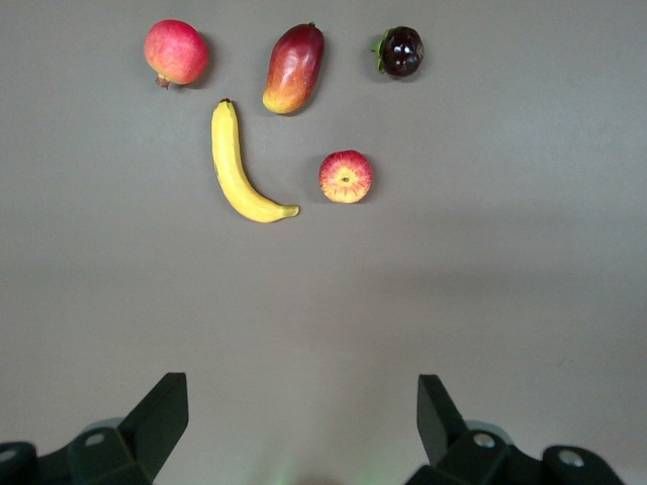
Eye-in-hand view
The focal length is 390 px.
Input: would the dark fruit at (400,50) be more than 9 cm across
[1] No
[2] Yes
Output: 1
Input: need width of the apple at (345,171)
[1] 7.1 cm
[2] 15.2 cm
[3] 32.4 cm
Output: 1
Input: How far away does the banana sit from the point where this was shot?
[1] 110.3 cm
[2] 56.7 cm
Output: 2
Input: How far off is the banana at (244,197) from the dark fruit at (400,50)?
[1] 62.3 cm
[2] 6.2 cm
[3] 13.4 cm
[4] 28.9 cm
Output: 4
